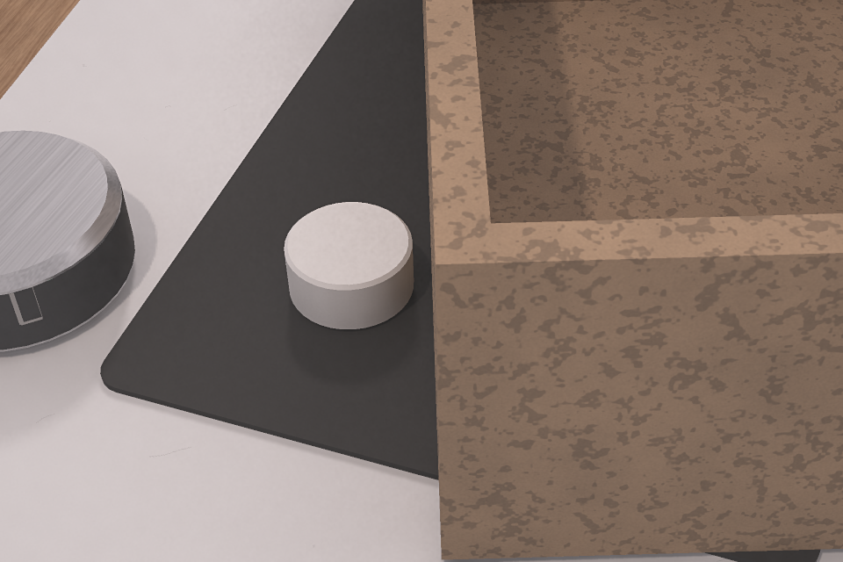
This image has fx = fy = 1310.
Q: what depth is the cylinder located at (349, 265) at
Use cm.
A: around 43.9cm
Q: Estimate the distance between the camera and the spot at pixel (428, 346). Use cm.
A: around 44.2cm
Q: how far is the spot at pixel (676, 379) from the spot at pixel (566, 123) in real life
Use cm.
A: around 21.3cm
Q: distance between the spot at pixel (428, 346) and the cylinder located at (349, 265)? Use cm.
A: around 3.8cm
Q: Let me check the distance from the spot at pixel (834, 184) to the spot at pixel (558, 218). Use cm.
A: around 10.6cm
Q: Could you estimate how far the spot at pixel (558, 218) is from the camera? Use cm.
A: around 48.1cm
